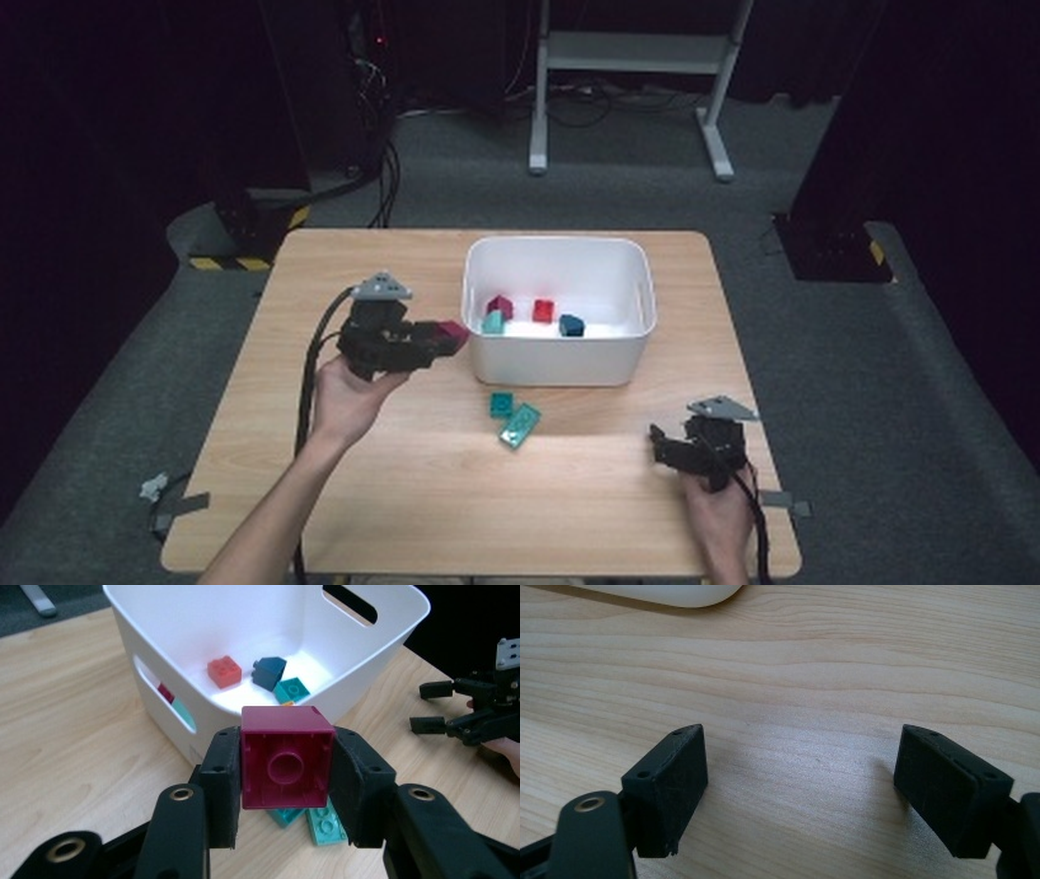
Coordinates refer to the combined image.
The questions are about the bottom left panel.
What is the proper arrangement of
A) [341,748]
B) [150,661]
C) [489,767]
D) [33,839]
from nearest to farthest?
[341,748] → [150,661] → [33,839] → [489,767]

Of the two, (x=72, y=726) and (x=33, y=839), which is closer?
(x=33, y=839)

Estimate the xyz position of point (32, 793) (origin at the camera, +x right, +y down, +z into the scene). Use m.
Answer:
(-0.207, 0.056, 0.246)

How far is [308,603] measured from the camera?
0.37 meters

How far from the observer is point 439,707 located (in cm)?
41.2

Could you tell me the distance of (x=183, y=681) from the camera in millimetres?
163

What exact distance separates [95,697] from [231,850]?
0.23m

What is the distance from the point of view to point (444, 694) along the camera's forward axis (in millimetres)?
394

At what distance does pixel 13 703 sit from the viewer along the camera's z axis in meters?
0.29

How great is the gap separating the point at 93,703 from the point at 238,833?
21.6 centimetres

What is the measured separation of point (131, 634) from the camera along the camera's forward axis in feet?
0.62

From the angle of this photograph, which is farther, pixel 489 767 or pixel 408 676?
pixel 408 676

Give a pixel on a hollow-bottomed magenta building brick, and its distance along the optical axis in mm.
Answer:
(287, 766), 98 mm

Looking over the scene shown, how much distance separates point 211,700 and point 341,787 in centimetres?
9.2

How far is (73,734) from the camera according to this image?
28.4cm

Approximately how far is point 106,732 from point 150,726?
0.149ft

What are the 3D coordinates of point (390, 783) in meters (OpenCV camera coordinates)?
(0.035, 0.014, 0.073)

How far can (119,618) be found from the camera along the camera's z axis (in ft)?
0.63
